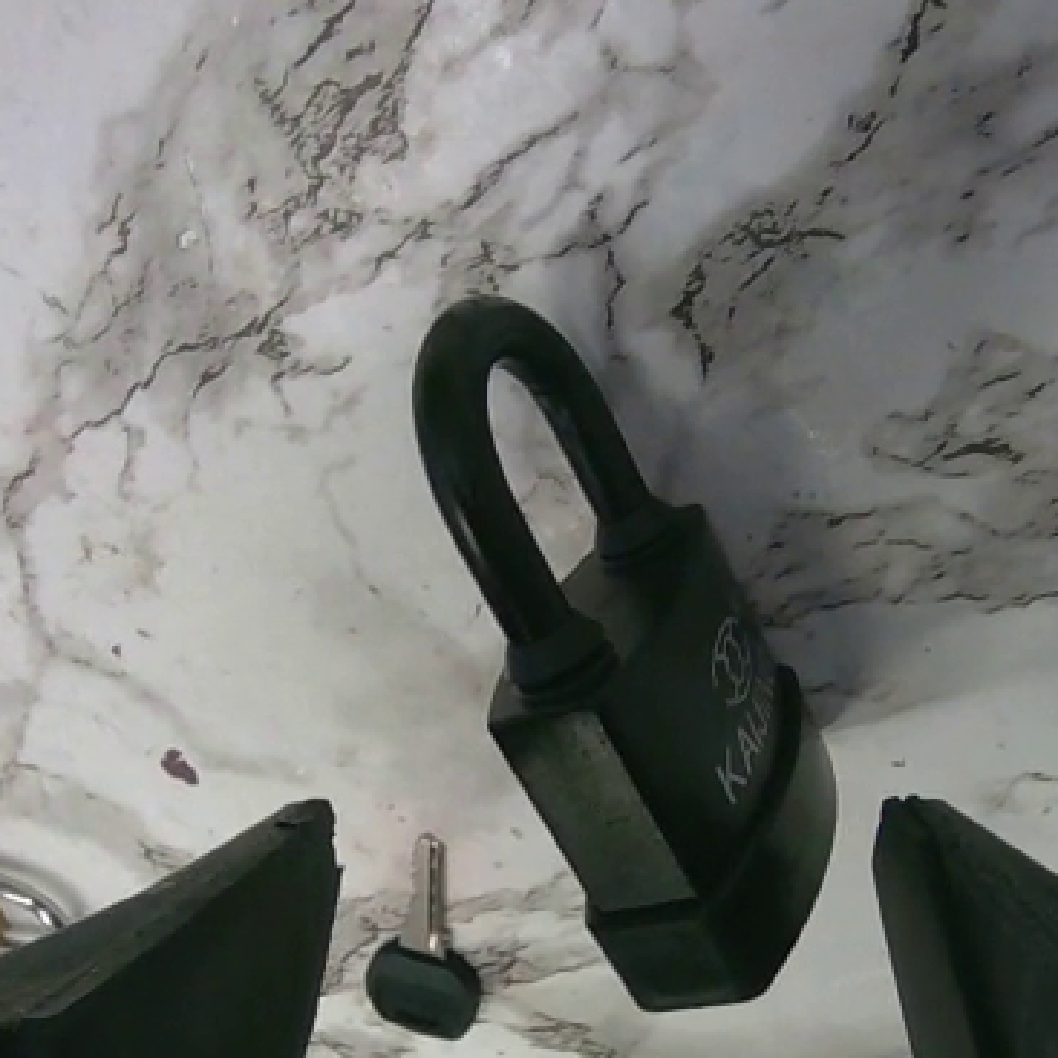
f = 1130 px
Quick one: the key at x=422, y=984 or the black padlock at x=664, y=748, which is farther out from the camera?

The key.

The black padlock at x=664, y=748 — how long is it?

Approx. 9.0 cm.

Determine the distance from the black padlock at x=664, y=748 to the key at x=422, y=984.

Approx. 14.4 cm.

